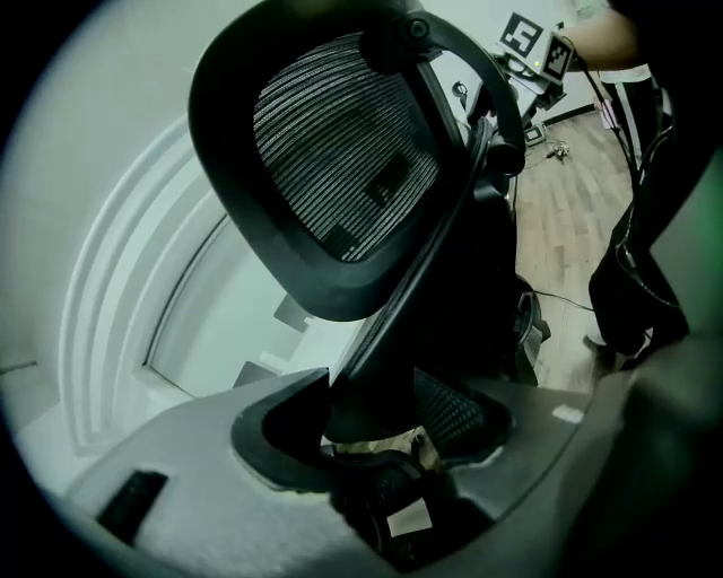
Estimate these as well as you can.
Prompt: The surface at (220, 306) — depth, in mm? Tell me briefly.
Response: Looks like 1092 mm.

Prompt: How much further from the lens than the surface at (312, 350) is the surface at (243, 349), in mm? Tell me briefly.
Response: 231 mm more distance.

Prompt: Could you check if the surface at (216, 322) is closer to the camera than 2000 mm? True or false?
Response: True.

